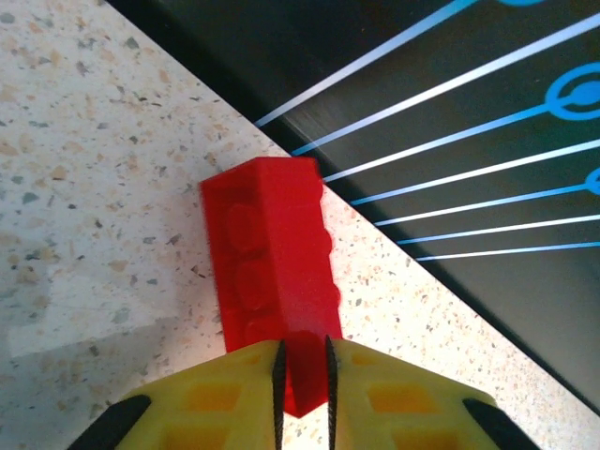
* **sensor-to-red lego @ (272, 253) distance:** 9.4 centimetres
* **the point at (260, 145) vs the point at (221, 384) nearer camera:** the point at (221, 384)
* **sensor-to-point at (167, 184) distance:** 10.5 centimetres
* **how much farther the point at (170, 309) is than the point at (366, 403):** 4.0 centimetres
